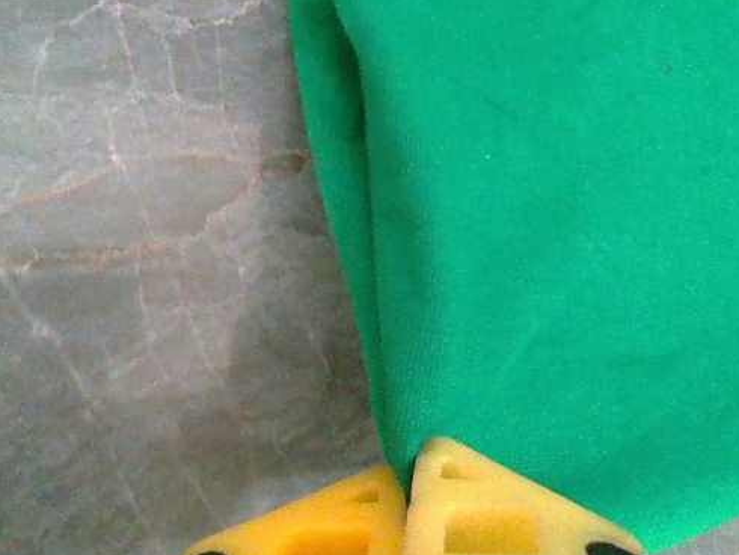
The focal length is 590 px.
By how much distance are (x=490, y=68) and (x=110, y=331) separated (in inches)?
4.31

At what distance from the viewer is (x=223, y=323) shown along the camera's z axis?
122mm

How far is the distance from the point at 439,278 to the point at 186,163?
5.8 cm

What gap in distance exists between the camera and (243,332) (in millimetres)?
124

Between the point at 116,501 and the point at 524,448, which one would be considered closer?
the point at 116,501

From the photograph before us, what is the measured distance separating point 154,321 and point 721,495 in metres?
0.159

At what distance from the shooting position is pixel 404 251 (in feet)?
0.426

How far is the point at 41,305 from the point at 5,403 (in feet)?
0.057

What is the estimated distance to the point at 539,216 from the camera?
0.153m

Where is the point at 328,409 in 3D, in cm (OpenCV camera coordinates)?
(-0.9, 2.9, 13.1)

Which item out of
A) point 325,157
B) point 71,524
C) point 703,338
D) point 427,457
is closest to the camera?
point 427,457

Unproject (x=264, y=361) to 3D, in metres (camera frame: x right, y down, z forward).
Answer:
(-0.022, 0.017, 0.125)

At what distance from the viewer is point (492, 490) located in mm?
76

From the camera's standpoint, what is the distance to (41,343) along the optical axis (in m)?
0.107

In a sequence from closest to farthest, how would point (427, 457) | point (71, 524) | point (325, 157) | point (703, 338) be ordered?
point (427, 457) → point (71, 524) → point (325, 157) → point (703, 338)

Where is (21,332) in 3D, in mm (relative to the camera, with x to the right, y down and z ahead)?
(-60, 10, 106)

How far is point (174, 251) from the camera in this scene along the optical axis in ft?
0.387

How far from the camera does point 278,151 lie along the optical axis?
0.421ft

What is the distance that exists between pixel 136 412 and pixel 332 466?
0.140 feet

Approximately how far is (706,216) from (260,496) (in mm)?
157

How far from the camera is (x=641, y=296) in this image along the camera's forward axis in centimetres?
16.8

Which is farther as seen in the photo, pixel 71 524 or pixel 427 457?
pixel 71 524

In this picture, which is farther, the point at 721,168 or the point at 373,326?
the point at 721,168
